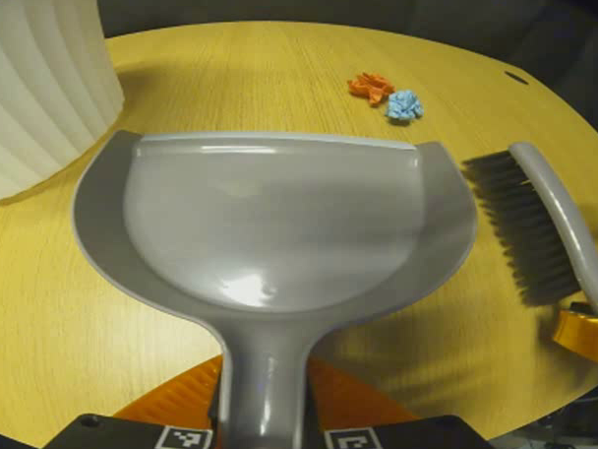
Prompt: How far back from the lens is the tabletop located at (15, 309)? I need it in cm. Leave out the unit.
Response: 13.7

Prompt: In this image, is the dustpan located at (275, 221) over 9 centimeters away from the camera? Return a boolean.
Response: True

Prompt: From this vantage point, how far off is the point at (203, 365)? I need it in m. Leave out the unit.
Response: 0.118

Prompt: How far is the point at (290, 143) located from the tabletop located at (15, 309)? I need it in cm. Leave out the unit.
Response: 23.9

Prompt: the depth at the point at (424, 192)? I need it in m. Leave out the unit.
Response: 0.206

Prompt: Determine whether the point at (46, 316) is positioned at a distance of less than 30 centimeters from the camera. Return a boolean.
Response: True

